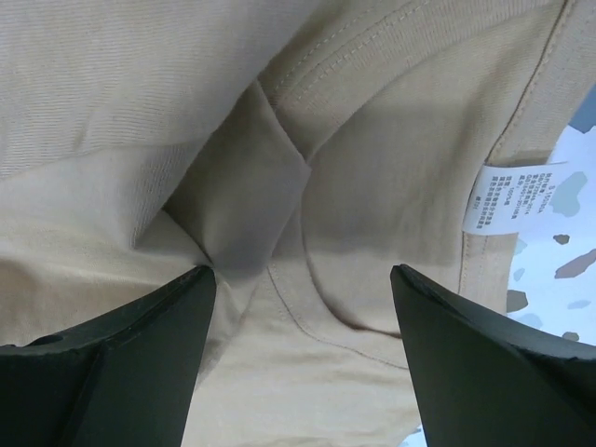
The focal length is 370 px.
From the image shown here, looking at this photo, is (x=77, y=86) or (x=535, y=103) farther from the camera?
(x=535, y=103)

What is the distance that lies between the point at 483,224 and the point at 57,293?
177 millimetres

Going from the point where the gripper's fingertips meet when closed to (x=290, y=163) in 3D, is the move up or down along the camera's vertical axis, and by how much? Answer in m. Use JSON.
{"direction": "up", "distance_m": 0.040}

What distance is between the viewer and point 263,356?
19.2cm

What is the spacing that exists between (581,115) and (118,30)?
0.481 ft

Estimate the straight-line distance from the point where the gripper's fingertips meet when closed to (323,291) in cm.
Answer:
2.8

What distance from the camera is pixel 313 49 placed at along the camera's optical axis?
0.359ft

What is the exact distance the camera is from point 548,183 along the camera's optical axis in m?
0.140

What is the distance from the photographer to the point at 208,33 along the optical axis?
3.22 inches

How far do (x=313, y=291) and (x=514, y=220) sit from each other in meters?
0.091

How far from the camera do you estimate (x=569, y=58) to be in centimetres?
11.5

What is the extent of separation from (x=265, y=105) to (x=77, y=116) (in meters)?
0.051

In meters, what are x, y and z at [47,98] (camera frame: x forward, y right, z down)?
(0.094, -0.067, -0.034)

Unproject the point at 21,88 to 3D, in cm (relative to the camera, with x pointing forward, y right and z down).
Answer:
(9.3, -7.3, -3.6)

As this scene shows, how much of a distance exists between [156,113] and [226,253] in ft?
0.206

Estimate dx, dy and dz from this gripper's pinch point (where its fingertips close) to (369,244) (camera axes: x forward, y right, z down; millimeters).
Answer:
(7, 29, -11)

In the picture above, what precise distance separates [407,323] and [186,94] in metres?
0.101

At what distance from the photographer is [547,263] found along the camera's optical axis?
0.169 metres

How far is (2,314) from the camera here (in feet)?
0.486

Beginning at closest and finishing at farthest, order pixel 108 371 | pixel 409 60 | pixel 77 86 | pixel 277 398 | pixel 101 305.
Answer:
1. pixel 108 371
2. pixel 77 86
3. pixel 409 60
4. pixel 101 305
5. pixel 277 398

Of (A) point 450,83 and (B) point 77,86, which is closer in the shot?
(B) point 77,86

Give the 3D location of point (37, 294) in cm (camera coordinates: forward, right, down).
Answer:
(14.6, -10.8, 2.6)

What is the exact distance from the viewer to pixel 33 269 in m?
0.141

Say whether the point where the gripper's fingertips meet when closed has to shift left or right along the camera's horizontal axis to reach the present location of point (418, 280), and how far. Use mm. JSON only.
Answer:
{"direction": "right", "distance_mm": 40}

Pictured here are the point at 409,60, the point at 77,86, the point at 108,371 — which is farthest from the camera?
the point at 409,60

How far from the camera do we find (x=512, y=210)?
0.480ft

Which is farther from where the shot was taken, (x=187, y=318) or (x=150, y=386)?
(x=187, y=318)
